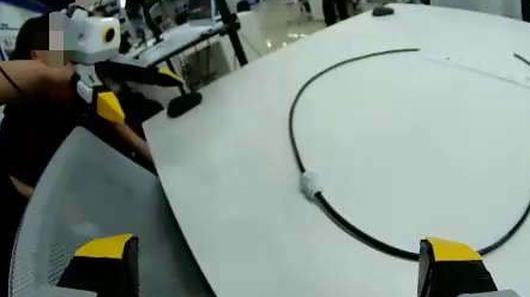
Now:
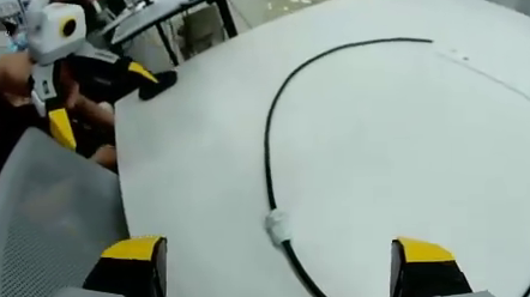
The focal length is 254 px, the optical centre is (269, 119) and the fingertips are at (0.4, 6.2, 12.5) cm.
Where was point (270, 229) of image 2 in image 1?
[304, 188]
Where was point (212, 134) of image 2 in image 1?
[239, 137]
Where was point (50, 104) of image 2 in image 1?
[98, 90]
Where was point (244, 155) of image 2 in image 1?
[272, 145]
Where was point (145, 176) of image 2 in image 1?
[182, 173]
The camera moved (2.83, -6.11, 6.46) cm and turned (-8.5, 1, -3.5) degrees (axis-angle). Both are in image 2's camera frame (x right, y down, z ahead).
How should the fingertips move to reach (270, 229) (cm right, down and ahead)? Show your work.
Match in image 1: (304, 188)
Lens distortion: small
Without the rotation = (304, 188) rotated by (8.5, -1, 3.5) degrees = (296, 151)
Disparity in y = 151 − 229 = -78 px
Pixels from centre = 151 − 119 = 32 px
Depth = (focal length × move down − pixels from centre × move ahead) / disparity = (254 × (-6.11) − 32 × 6.46) / (-78) = (-1551.94 − 206.72) / (-78) = -1758.66 / (-78) = 22.5 cm
Right of the camera ≈ 0.1 cm
Down from the camera ≈ 10.5 cm
From the fingertips = (right, down, depth) − fingertips = (0.1, 10.5, 22.5) − (0.4, 6.2, 12.5) = (-0.3, 4.3, 10.0) cm
Between the fingers? no
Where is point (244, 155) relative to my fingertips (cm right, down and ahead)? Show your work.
Match in image 1: (272, 145)
Lens distortion: small
Without the rotation = (272, 145) rotated by (8.5, -1, 3.5) degrees = (267, 107)
Disparity in y = 107 − 155 = -48 px
Pixels from centre = 107 − 119 = -12 px
Depth = (focal length × move down − pixels from centre × move ahead) / disparity = (254 × (-6.11) − (-12) × 6.46) / (-48) = (-1551.94 − (-77.52)) / (-48) = -1474.42 / (-48) = 30.7 cm
Right of the camera = (x − centre x) × depth / focal length = (244 − 269) × 30.7 / 254 = -3.0 cm
Down from the camera = (y − centre y) × depth / focal length = (155 − 119) × 30.7 / 254 = 4.4 cm
From the fingertips = (right, down, depth) − fingertips = (-3.0, 4.4, 30.7) − (0.4, 6.2, 12.5) = (-3.4, -1.8, 18.2) cm
Between the fingers? no
